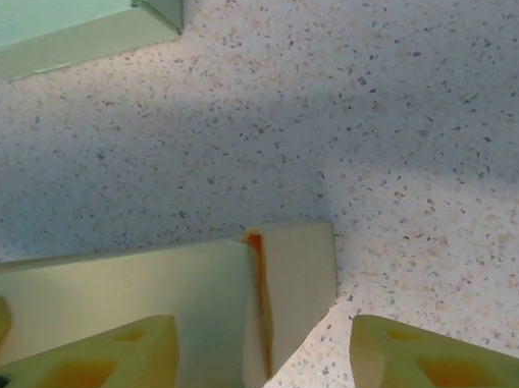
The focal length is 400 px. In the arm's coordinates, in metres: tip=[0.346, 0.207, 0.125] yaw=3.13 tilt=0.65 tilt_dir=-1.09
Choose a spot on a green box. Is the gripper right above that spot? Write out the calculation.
Green box: at (42, 4)
Going straight down, the gripper lands at: (296, 309)
Gap right in the image ~ -0.158 m
Gap up in the image ~ 0.153 m
Image right, in the arm's axes = (cos(yaw), sin(yaw)) = (cos(3.13), sin(3.13)) = (-1.000, 0.012)
Image up, in the arm's axes = (-sin(yaw), cos(yaw)) = (-0.012, -1.000)
Move = gap right * image right + gap up * image up = -0.158 * (-1.000, 0.012) + 0.153 * (-0.012, -1.000) = (0.156, -0.155) m
New position = tip + move = (0.346, 0.207) + (0.156, -0.155) = (0.502, 0.052) m
Distance to move = sqrt(0.156**2 + (-0.155)**2) = 0.220 m
Lined up (within 0.02 m)? 0.220 >= 0.02, so no
